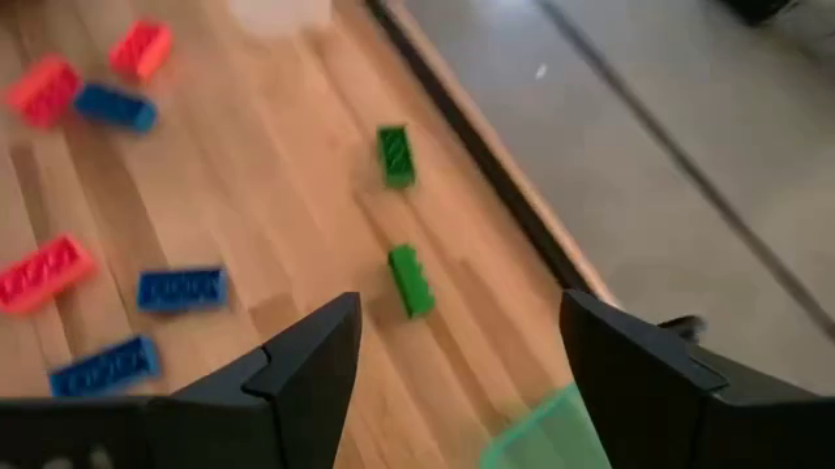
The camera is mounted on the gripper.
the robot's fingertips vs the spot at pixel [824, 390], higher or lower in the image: higher
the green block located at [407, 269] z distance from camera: 38 cm
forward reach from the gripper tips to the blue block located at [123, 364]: 17 cm
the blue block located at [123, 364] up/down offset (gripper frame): down 15 cm
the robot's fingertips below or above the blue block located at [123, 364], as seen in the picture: above
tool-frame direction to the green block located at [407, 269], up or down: down
